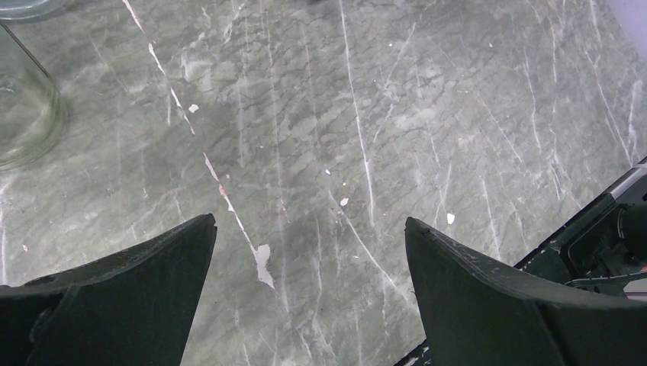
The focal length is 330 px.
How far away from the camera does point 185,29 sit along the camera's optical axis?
271 mm

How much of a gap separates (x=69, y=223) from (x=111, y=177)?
39mm

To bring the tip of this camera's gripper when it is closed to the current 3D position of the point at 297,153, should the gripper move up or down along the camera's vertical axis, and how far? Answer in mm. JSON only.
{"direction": "up", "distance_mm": 44}

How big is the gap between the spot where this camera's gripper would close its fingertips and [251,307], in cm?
12.4

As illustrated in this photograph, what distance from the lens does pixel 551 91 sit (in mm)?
391

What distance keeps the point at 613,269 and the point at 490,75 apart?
24.2 cm

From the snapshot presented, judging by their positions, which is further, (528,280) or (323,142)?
(323,142)

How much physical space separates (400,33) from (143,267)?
13.14 inches

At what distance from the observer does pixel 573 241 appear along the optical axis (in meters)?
0.338

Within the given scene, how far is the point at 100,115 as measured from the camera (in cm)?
23.7

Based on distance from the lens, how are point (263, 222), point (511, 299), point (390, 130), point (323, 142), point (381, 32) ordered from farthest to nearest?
point (381, 32) > point (390, 130) > point (323, 142) > point (263, 222) > point (511, 299)

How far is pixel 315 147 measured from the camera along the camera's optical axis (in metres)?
0.282

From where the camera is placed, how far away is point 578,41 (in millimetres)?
430

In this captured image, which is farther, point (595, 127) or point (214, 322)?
point (595, 127)

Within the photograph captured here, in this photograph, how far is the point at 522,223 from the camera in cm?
33.2

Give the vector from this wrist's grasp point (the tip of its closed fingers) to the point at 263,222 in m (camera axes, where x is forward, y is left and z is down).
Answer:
(0.106, 0.040, 0.011)

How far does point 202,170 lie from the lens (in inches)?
9.85

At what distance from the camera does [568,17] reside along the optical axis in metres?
0.435

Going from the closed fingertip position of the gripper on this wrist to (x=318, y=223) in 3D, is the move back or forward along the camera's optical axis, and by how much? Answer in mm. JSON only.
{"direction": "forward", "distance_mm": 119}

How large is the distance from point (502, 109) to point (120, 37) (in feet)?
1.220

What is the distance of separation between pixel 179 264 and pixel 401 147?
240mm

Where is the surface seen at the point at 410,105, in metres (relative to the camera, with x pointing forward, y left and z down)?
(0.322, -0.086, -0.078)

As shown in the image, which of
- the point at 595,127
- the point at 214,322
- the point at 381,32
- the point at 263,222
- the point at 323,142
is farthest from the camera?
the point at 595,127

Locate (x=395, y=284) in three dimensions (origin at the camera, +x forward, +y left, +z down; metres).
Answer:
(0.277, -0.061, 0.083)

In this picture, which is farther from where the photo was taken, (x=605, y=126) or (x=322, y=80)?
(x=605, y=126)

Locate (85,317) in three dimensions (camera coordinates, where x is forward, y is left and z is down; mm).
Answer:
(69, 50, 28)

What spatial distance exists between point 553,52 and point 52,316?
52.3 cm
